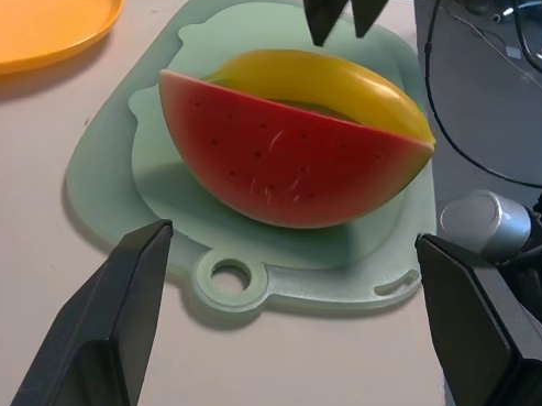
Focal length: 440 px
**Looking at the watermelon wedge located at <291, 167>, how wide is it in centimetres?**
5.6

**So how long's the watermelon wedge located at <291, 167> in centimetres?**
10.6

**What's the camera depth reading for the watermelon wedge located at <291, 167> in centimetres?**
19.5

